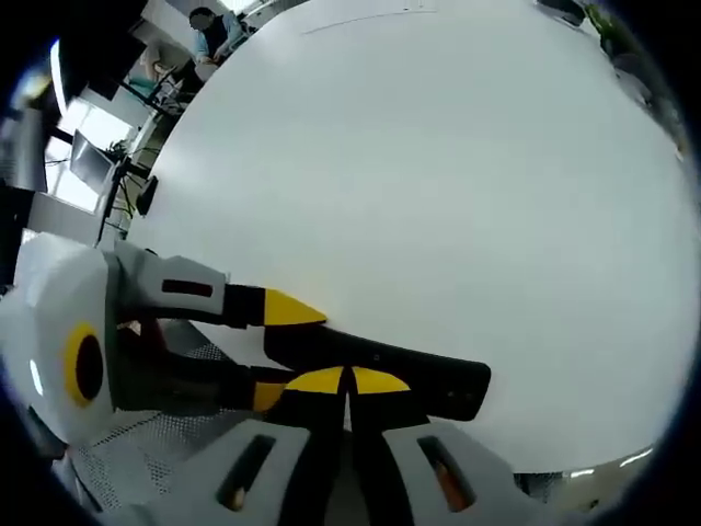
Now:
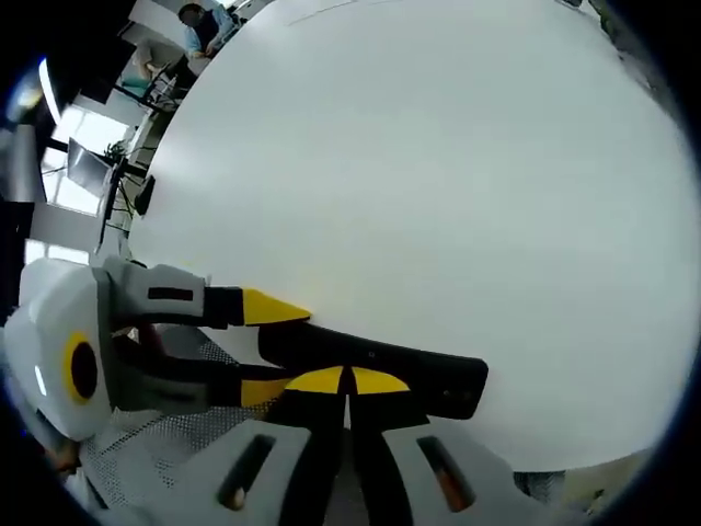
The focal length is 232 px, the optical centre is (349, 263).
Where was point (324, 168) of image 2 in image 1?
[335, 176]
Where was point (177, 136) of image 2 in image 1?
[183, 138]
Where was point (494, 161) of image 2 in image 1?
[496, 175]
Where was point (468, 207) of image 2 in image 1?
[472, 217]
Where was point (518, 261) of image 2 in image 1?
[518, 268]
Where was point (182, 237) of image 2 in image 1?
[184, 238]
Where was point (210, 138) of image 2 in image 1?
[217, 142]
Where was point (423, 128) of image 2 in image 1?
[430, 143]
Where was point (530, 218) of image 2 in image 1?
[529, 228]
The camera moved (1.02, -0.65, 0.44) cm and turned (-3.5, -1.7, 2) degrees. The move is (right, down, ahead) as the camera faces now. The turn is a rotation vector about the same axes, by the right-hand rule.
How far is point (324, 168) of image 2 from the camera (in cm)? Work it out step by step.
In image 1: (335, 176)
Lens distortion: too large to triangulate
Estimated depth ≈ 17.0 cm
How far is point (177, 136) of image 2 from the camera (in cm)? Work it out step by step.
In image 1: (183, 138)
Lens distortion: too large to triangulate
Estimated depth ≈ 36.4 cm
